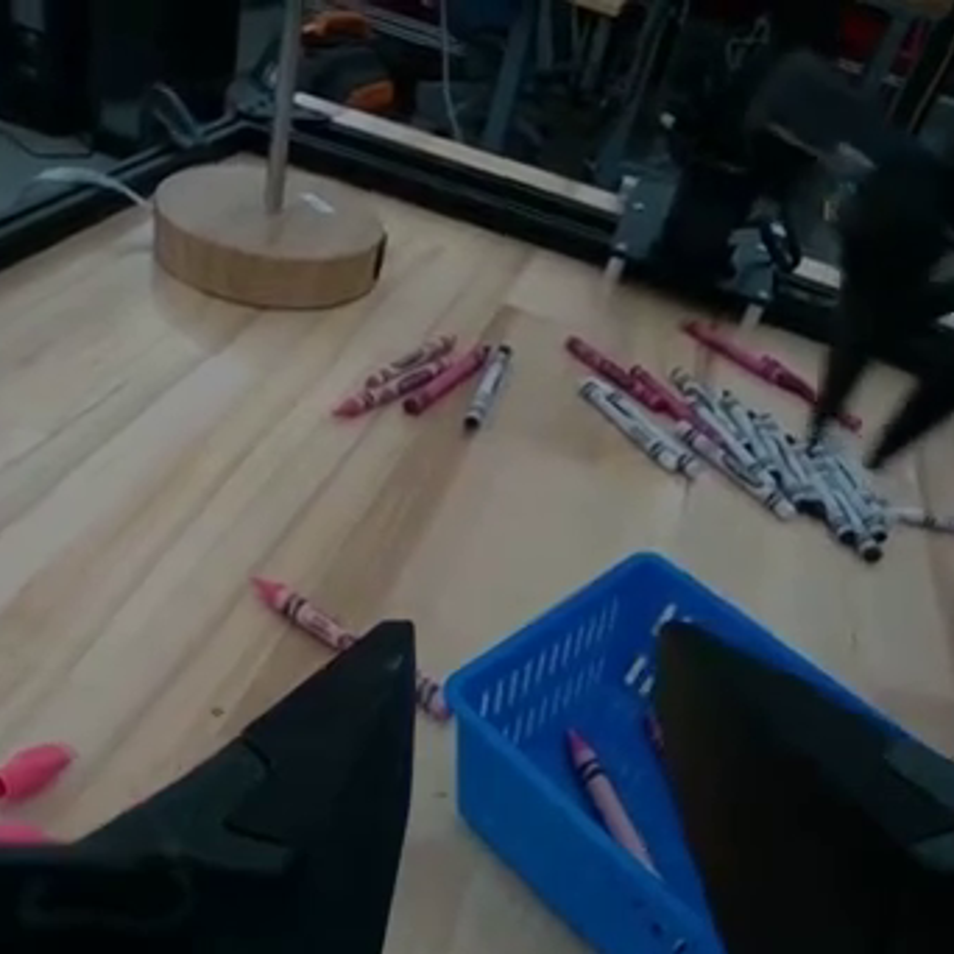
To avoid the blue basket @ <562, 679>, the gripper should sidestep left.
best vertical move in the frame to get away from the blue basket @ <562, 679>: up
